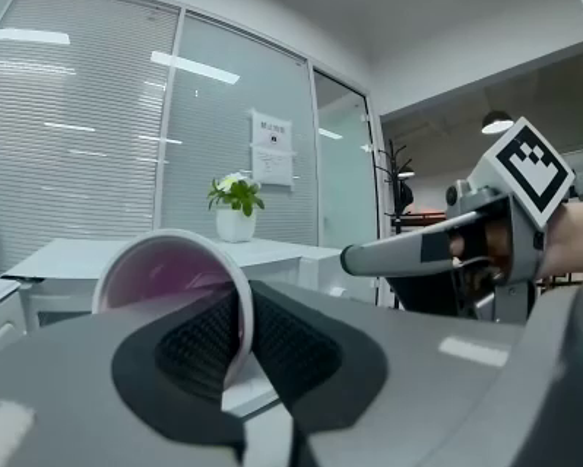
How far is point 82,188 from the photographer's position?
681 mm

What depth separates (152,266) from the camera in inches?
4.47

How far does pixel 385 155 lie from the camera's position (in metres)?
2.282

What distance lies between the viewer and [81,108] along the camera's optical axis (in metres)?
0.604

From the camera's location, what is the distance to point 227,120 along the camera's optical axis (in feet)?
3.660

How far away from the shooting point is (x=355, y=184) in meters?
2.095

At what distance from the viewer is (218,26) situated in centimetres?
99.3

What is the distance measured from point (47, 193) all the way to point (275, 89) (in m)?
1.505

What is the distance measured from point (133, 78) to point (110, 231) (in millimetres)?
794

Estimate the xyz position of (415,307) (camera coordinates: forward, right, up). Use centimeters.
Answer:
(19.5, 11.1, -6.9)

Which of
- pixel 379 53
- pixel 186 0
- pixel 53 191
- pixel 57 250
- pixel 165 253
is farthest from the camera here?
pixel 379 53

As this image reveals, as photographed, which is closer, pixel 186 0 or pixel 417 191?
pixel 186 0

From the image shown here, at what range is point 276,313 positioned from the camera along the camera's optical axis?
9.2 cm

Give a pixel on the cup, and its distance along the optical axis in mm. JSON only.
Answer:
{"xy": [170, 275], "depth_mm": 120}

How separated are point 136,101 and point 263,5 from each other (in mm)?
1440

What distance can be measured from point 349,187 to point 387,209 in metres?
0.583

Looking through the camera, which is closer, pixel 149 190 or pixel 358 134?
pixel 149 190

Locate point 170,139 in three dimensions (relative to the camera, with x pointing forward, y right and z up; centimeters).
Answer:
(91.4, -60.1, 45.5)
